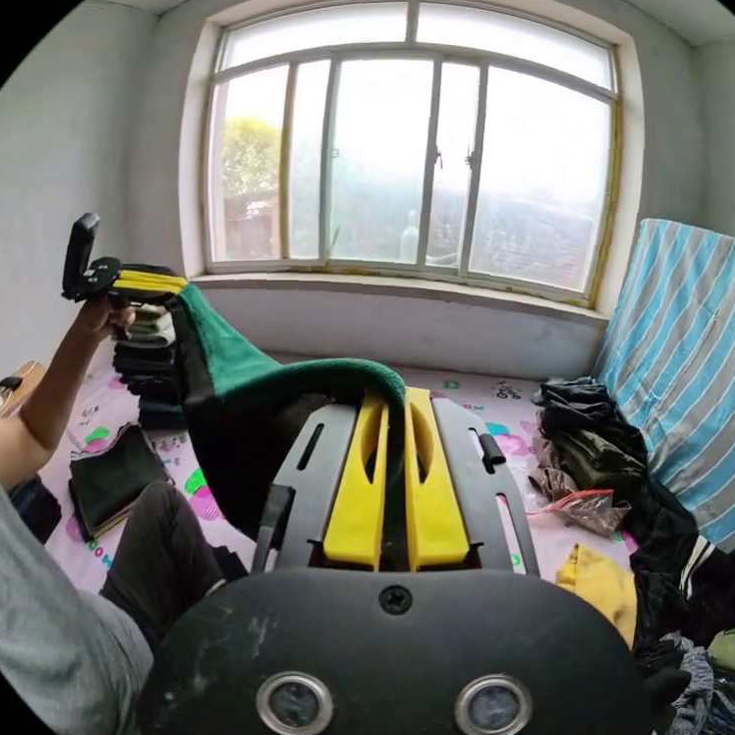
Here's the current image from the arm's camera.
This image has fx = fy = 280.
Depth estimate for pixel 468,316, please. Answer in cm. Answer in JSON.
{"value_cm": 121.1}
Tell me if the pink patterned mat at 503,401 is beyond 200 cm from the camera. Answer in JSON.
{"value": false}
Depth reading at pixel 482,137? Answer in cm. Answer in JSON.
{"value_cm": 98.8}
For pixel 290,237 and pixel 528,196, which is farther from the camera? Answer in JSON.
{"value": "pixel 290,237"}
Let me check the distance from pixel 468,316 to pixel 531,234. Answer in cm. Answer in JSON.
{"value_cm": 57.1}
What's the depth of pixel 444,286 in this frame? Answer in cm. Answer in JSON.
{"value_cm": 123.8}
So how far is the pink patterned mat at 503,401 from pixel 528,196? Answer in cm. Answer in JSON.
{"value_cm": 102.3}
